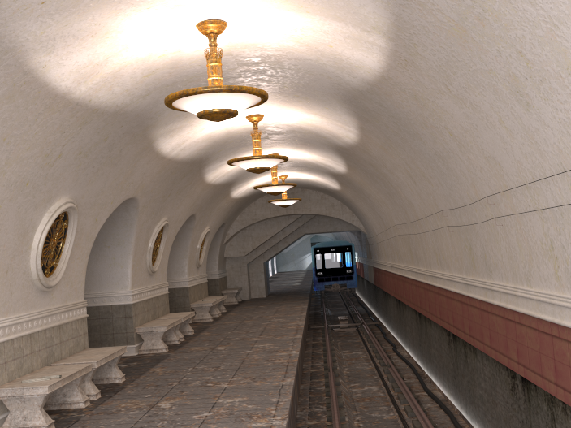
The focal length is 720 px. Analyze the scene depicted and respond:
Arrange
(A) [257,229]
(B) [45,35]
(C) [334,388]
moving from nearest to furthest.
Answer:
(B) [45,35] < (C) [334,388] < (A) [257,229]

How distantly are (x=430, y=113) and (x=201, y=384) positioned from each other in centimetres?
495

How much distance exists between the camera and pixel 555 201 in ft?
18.5

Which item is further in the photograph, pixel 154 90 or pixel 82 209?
pixel 82 209

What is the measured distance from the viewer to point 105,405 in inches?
351

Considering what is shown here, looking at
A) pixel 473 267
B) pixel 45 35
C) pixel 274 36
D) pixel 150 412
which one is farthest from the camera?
pixel 473 267

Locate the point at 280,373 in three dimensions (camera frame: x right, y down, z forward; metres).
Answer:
(-0.07, 2.31, 10.42)

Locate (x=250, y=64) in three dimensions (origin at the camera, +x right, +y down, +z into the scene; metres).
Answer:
(-0.42, -1.78, 8.60)

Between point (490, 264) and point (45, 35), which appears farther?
point (490, 264)

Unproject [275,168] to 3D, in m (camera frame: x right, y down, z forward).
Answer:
(-0.23, -1.05, 16.62)

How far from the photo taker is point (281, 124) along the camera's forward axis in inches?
502

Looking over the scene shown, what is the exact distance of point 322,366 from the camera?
670 inches

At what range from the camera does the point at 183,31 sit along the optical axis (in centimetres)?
710

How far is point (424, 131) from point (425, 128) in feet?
0.40

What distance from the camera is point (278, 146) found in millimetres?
15455

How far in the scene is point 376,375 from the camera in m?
16.0

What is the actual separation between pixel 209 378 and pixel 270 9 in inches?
229

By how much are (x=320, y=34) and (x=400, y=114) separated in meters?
1.90

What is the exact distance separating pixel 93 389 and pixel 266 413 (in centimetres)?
277

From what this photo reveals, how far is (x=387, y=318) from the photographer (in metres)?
23.4

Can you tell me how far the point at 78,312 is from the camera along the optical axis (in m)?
10.6

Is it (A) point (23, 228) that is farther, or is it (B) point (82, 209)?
(B) point (82, 209)

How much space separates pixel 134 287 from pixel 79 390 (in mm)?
5007
